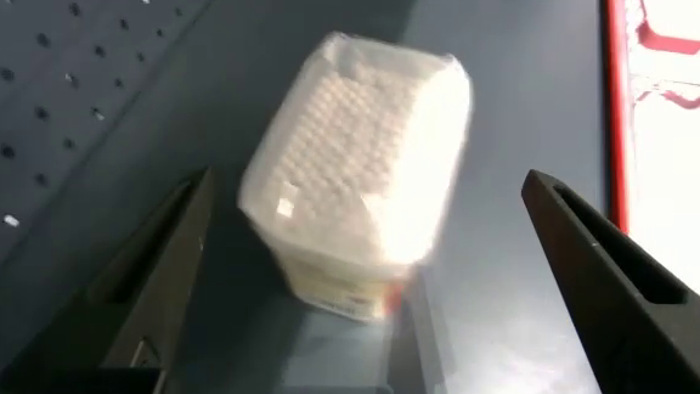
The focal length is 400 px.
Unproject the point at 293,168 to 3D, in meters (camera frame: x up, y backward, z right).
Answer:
(0.009, -0.128, -0.018)

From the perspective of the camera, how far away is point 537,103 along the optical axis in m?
0.252

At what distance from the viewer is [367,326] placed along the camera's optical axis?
0.615 ft

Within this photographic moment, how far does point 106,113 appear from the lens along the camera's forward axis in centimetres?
24.6

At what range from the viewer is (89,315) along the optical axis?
2.87 inches

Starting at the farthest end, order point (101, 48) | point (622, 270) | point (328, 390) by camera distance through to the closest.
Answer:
point (101, 48), point (328, 390), point (622, 270)

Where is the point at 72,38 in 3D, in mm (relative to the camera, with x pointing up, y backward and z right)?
(88, -220, -155)

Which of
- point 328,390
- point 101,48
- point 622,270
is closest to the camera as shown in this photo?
point 622,270

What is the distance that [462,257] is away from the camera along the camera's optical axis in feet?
0.665

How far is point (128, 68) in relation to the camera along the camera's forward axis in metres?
0.255

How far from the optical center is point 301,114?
136 mm

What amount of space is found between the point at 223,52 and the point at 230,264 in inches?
6.10

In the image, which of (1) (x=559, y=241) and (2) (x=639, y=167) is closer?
(1) (x=559, y=241)

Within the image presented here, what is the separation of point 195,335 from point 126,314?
0.419 feet

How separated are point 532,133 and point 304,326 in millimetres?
172

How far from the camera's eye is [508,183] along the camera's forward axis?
225mm

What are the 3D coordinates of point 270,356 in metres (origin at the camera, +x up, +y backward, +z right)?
(-0.073, -0.183, -0.037)

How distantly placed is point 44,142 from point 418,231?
0.706ft

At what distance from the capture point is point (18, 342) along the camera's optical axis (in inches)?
7.63

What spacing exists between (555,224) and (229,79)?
0.220 metres

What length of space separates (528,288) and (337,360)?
0.324 feet

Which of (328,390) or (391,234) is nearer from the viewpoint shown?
(391,234)
